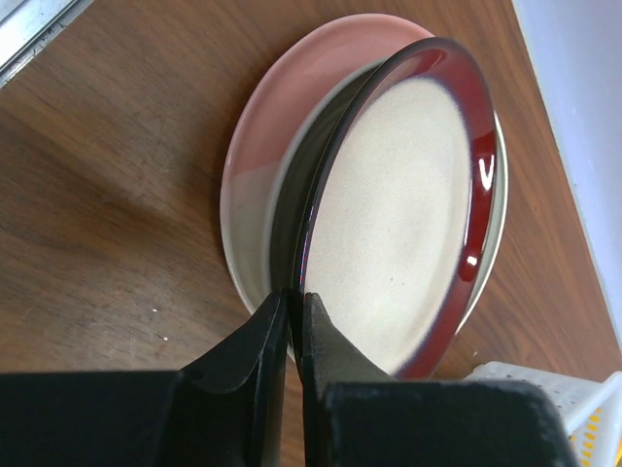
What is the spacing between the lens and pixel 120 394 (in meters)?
0.032

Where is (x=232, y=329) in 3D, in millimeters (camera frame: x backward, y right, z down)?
(-213, -48, 52)

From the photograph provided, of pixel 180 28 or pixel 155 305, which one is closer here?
pixel 180 28

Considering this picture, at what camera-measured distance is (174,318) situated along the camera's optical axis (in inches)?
7.56

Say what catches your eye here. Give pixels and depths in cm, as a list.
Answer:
- tilted red-edged cream plate (399, 224): 23.6 cm
- pink-and-cream plate (282, 117): 19.4 cm

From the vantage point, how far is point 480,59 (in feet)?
0.913

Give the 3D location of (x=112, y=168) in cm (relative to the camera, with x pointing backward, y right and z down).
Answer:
(-16.2, -8.8, -2.9)

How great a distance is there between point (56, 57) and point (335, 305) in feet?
0.543

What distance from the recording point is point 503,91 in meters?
0.302

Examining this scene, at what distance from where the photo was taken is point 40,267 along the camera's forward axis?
155 millimetres

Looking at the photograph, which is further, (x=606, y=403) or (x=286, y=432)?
(x=606, y=403)

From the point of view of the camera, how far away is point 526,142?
338 mm

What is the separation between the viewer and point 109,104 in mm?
156

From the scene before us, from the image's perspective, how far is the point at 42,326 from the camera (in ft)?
0.525

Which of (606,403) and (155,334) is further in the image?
(606,403)

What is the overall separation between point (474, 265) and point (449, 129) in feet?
0.334

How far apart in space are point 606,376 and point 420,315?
59.7cm

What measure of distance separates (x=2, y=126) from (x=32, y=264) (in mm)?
54
